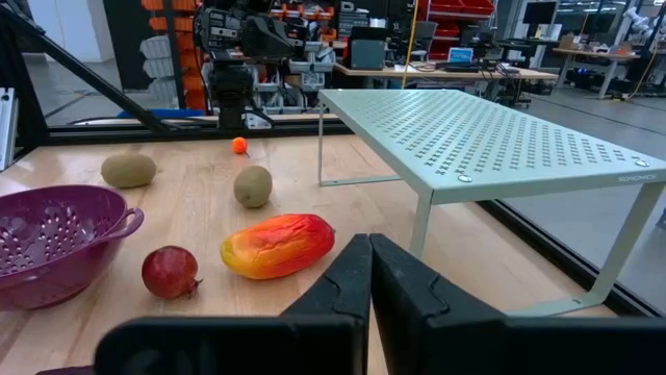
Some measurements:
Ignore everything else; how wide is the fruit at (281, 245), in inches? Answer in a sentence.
The fruit at (281, 245) measures 2.4 in across.
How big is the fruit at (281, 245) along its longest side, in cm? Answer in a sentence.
At its longest, the fruit at (281, 245) measures roughly 11.2 cm.
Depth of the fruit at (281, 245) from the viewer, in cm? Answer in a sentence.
The range from the camera to the fruit at (281, 245) is 34.1 cm.
